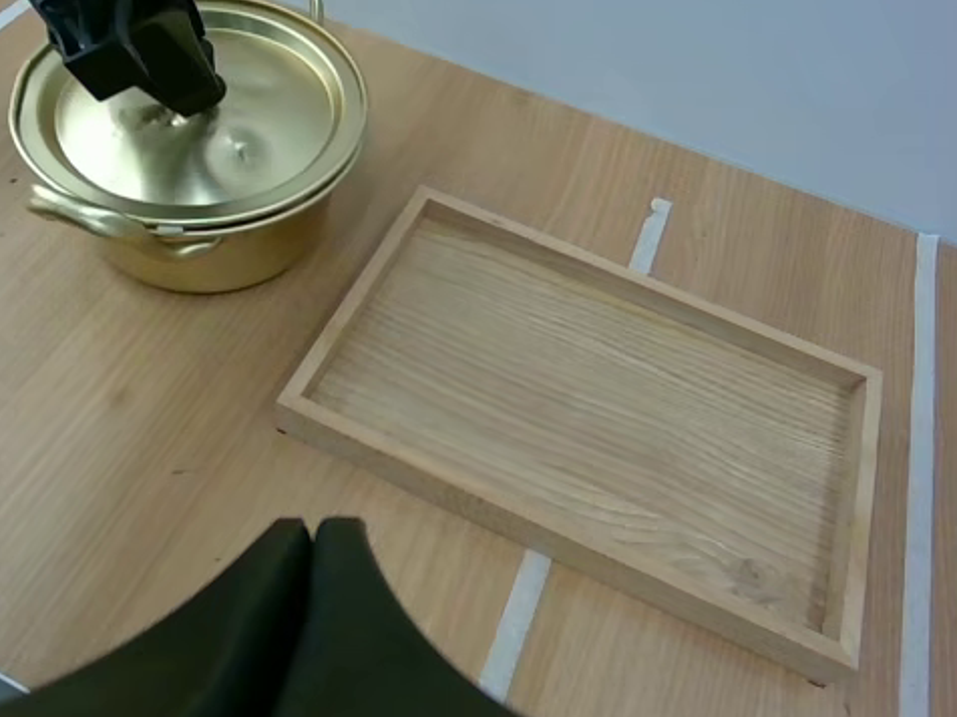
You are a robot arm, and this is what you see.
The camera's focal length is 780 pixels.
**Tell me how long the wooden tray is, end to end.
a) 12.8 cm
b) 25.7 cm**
b) 25.7 cm

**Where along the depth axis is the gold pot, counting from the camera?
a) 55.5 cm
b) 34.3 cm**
b) 34.3 cm

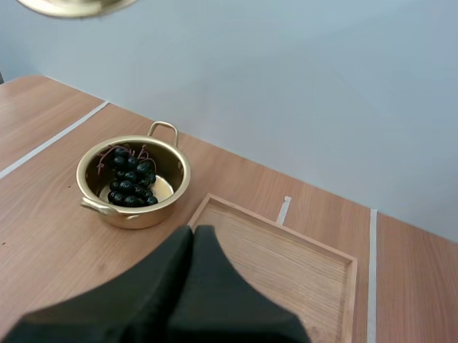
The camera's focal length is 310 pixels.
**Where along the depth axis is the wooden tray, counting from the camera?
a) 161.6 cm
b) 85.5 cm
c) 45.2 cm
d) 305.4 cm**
c) 45.2 cm

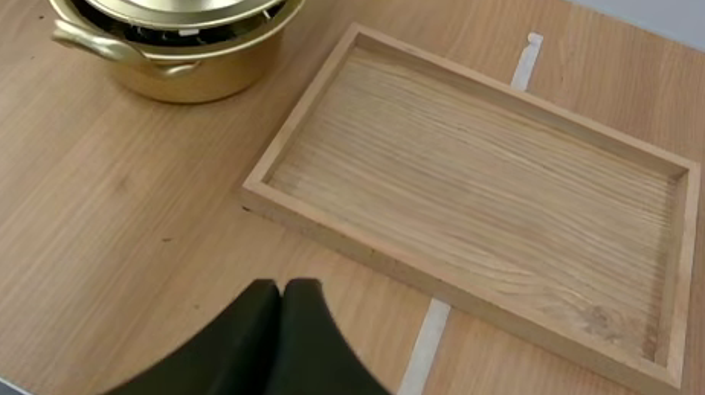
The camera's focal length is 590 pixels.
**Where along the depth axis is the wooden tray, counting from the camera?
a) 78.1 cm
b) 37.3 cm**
b) 37.3 cm

